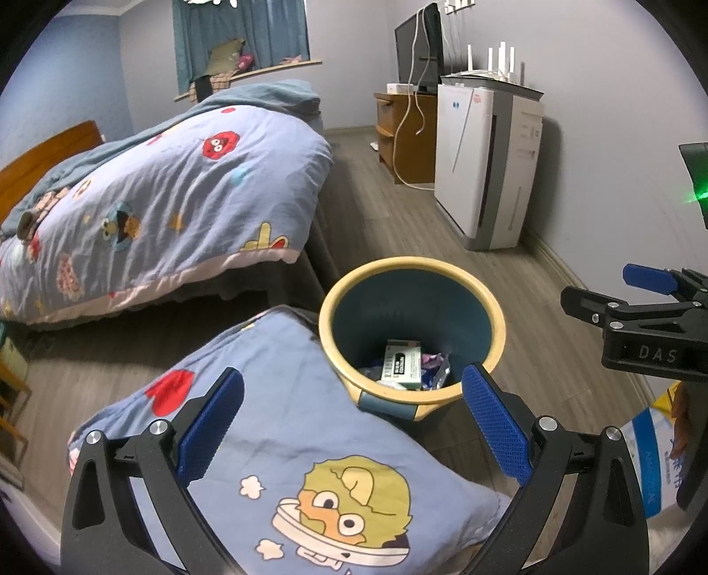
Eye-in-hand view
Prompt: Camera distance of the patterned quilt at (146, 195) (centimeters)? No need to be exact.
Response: 43 cm

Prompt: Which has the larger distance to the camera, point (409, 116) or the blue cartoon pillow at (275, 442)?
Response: point (409, 116)

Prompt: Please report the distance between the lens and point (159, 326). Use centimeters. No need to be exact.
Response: 73 cm

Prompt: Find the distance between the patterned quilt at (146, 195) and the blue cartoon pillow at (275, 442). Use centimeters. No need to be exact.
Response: 55 cm

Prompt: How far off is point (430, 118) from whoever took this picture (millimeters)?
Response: 1107 mm

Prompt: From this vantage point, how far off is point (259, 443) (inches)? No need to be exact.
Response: 11 in

